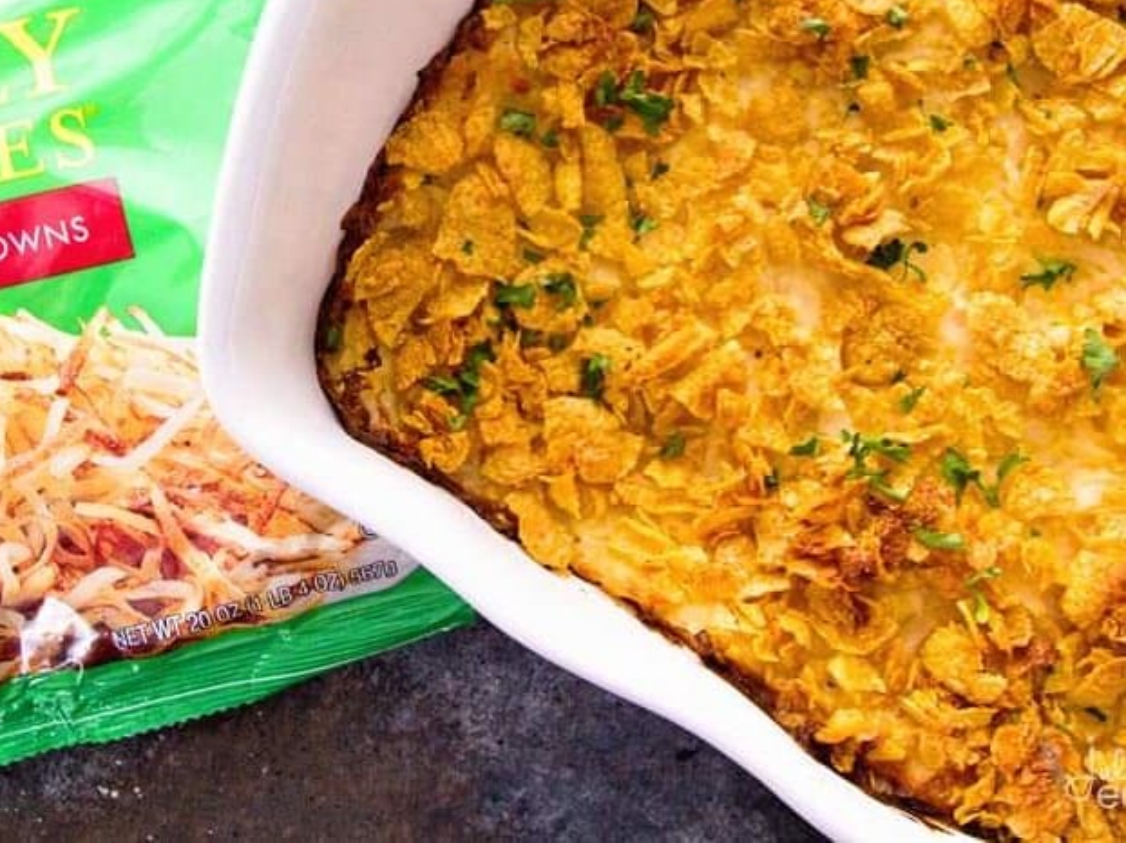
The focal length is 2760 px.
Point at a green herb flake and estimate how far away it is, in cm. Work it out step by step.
Position in the image: (634, 98)
Opposite edges: (598, 80), (668, 116)
Apparent size = sqrt((668 - 598)**2 + (116 - 80)**2) = 79 px
True size ~ 1.9 cm
Distance = focal length * true size / apparent size = 2760 * 1.9 / 79 = 66.4 cm
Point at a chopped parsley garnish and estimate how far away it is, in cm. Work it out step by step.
Position in the image: (462, 382)
Opposite edges: (449, 426), (484, 340)
Apparent size = sqrt((484 - 449)**2 + (426 - 340)**2) = 93 px
True size ~ 2.2 cm
Distance = focal length * true size / apparent size = 2760 * 2.2 / 93 = 65.3 cm
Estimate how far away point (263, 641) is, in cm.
76.2
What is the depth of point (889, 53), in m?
0.658
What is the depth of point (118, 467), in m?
0.745
